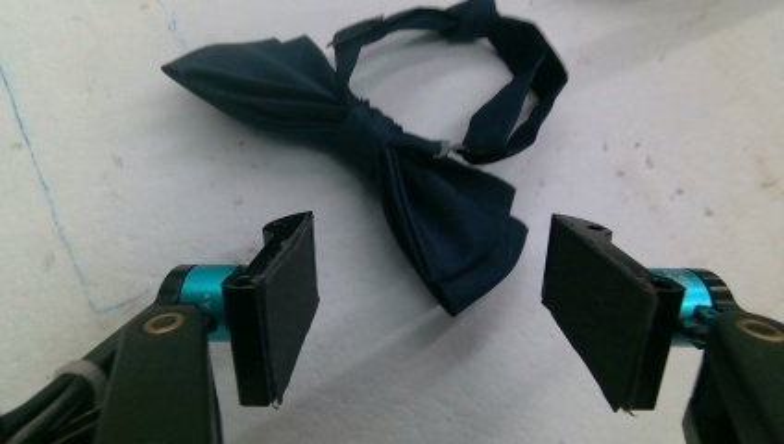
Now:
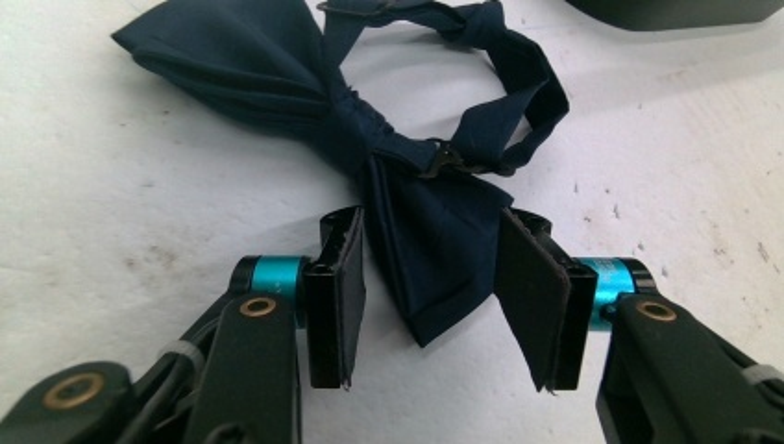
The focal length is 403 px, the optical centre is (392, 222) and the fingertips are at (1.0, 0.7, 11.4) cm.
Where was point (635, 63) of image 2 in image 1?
[650, 17]
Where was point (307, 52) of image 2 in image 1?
[323, 78]
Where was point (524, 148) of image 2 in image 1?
[530, 128]
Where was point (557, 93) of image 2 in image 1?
[555, 65]
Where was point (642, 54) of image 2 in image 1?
[656, 7]
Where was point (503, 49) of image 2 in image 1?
[501, 34]
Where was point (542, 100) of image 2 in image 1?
[544, 74]
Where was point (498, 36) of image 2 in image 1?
[493, 24]
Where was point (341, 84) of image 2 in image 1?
[353, 97]
